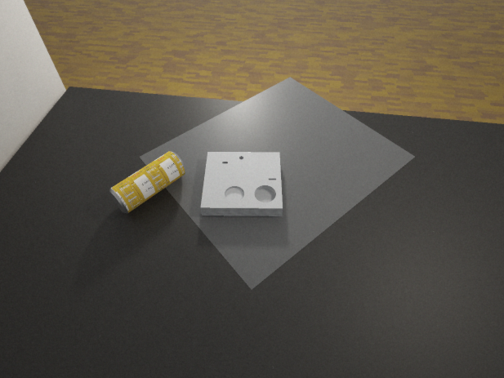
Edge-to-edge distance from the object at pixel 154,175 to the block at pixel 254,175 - 0.037 m
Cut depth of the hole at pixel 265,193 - 0.011 m
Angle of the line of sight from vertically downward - 38°
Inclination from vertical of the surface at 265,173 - 90°
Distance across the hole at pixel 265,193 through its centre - 0.038 m
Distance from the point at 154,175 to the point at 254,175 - 0.180 m
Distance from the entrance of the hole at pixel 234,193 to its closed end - 0.005 m
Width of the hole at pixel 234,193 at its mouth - 0.035 m
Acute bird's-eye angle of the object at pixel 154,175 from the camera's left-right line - 45°
